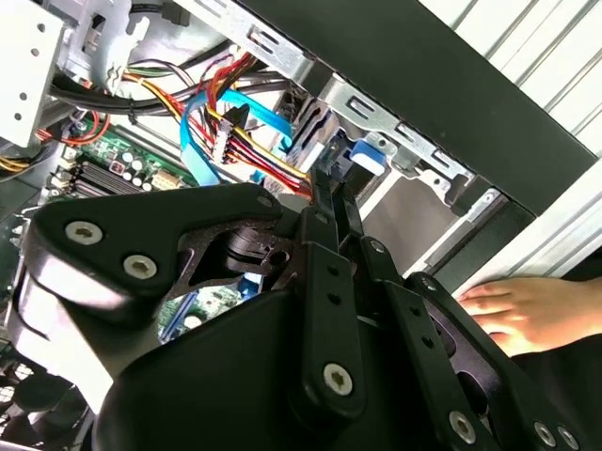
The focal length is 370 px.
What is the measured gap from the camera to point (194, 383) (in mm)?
60

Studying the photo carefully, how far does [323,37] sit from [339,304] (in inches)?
4.02

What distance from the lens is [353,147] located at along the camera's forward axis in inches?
7.10

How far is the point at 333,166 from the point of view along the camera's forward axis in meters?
0.18

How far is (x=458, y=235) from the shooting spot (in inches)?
7.48

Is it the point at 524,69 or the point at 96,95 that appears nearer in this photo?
the point at 96,95

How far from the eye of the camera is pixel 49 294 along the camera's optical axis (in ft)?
0.22

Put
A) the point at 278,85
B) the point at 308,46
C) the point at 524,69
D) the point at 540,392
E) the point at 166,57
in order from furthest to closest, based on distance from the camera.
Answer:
the point at 524,69 > the point at 166,57 > the point at 278,85 > the point at 308,46 > the point at 540,392

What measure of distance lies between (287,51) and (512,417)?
0.14 metres

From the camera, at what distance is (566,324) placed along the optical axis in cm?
41.4

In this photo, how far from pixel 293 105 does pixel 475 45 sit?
160 mm

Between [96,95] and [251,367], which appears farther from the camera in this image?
[96,95]

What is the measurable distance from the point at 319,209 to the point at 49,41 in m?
0.12

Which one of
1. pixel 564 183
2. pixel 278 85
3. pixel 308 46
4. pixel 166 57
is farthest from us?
pixel 166 57

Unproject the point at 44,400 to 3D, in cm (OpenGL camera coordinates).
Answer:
(-22.7, -15.8, -32.7)

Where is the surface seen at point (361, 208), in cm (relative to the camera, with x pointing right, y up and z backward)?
(3.3, 0.8, -19.7)

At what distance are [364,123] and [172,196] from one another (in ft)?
0.31

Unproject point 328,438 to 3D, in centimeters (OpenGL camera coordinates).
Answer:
(0.5, -3.6, -6.2)

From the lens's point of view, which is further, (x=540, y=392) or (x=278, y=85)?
(x=278, y=85)

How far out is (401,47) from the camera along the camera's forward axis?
5.47 inches

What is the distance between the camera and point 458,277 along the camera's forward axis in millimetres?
198

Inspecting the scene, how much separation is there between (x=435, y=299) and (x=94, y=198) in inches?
3.79

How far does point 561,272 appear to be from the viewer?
16.84 inches
